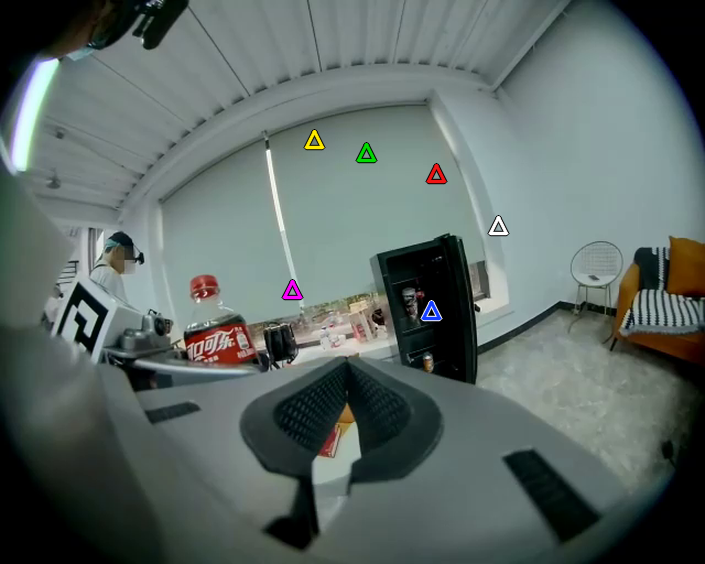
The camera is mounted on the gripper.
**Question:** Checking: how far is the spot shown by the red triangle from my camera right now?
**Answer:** 4.1 ft

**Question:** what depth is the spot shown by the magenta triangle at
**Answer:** 4.4 ft

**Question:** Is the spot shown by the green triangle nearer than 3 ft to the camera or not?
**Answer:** No

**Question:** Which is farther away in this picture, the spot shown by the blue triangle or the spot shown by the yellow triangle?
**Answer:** The spot shown by the yellow triangle

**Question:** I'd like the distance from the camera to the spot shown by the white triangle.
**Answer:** 3.7 ft

